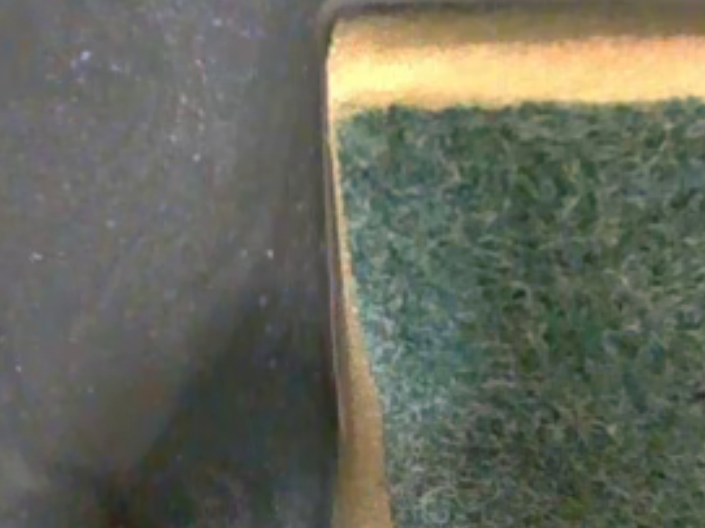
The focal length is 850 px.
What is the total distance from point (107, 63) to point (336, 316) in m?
0.04

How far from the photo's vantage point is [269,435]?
0.10m

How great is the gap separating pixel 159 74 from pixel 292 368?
0.03m

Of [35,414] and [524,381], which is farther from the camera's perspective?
[35,414]

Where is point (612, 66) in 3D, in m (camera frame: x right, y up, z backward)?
(0.022, 0.016, -0.070)

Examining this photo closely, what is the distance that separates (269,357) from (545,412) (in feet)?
0.11

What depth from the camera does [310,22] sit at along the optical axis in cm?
8.7

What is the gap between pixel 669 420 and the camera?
77mm

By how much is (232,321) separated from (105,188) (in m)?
0.02

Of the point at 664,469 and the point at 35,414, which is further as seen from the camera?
the point at 35,414

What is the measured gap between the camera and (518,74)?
7.1 cm

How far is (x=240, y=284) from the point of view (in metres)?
0.10

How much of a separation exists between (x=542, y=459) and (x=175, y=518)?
47mm

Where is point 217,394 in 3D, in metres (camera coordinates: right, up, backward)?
(-0.015, -0.015, -0.097)

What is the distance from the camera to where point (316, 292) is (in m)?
0.09

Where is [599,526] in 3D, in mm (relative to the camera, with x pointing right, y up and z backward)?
(25, -26, -81)

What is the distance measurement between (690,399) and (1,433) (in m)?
0.08

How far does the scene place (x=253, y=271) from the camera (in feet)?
0.31

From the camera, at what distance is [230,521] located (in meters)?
0.10

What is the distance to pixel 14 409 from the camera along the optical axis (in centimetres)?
10.2
